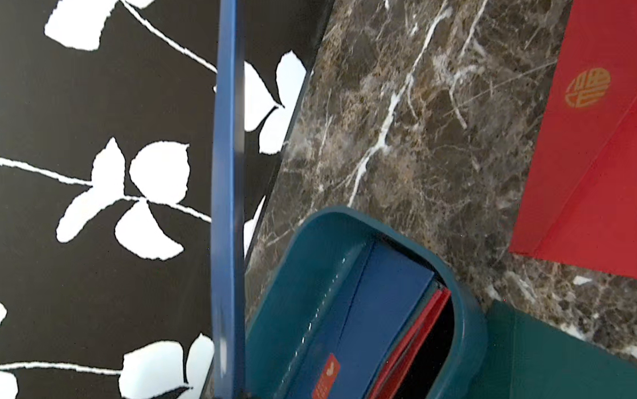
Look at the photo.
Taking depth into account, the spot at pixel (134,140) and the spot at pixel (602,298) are 0.418 metres apart.
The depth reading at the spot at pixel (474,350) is 0.274 metres.
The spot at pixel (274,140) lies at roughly 0.552 metres from the camera.
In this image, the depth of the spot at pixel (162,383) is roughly 0.477 metres.
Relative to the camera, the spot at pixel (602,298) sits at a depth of 0.274 metres.
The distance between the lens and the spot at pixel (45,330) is 0.370 metres.
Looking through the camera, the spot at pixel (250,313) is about 0.468 metres away.
